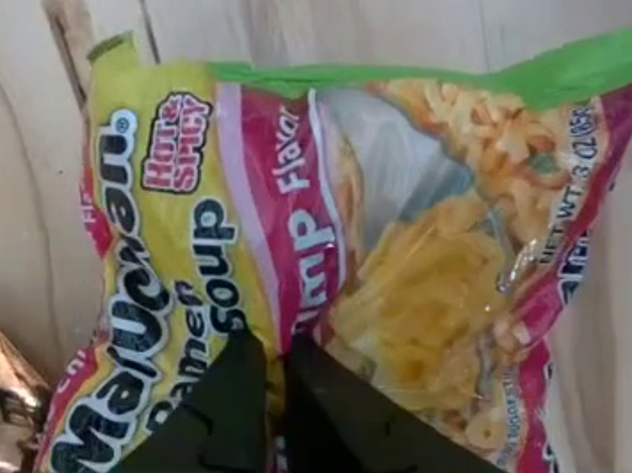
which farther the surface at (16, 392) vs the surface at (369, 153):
the surface at (16, 392)
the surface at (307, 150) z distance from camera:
105 millimeters
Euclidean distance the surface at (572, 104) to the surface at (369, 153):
40 millimeters
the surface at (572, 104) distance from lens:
118 millimeters
